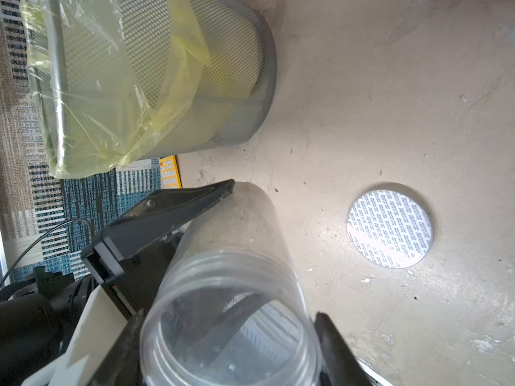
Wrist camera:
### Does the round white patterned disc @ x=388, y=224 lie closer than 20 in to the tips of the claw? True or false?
True.

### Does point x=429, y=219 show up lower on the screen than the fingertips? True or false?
False.

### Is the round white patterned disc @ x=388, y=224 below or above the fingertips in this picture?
Above.

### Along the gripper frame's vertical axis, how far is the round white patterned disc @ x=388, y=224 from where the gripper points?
2.7 in down.

